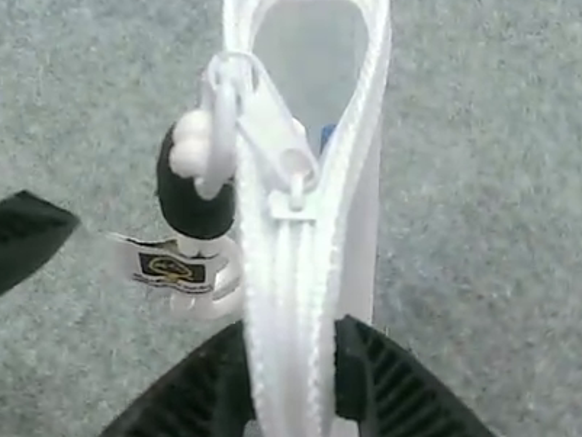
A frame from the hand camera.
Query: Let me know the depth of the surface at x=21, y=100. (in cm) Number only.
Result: 31.2
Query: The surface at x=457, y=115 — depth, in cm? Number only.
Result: 32.4
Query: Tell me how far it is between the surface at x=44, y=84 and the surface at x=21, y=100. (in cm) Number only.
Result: 1.2
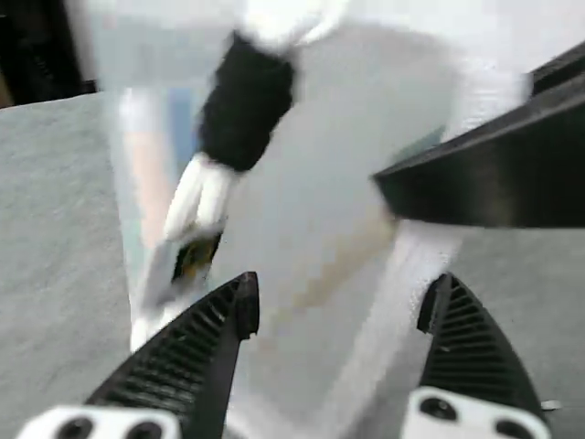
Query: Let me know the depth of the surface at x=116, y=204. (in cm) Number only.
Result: 31.8
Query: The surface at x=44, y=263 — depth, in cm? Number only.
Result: 27.6
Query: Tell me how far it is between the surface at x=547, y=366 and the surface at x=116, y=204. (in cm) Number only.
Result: 32.3
